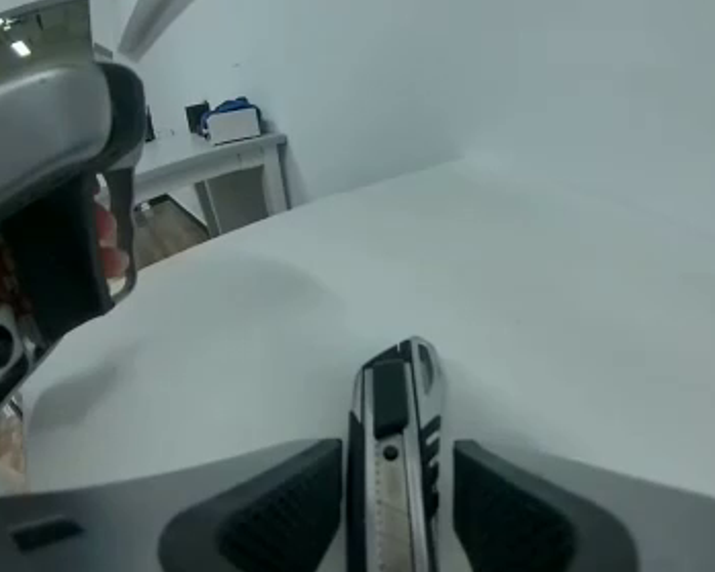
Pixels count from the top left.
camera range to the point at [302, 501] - 8 centimetres
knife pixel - [398, 443]
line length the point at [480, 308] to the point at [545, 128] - 36 centimetres
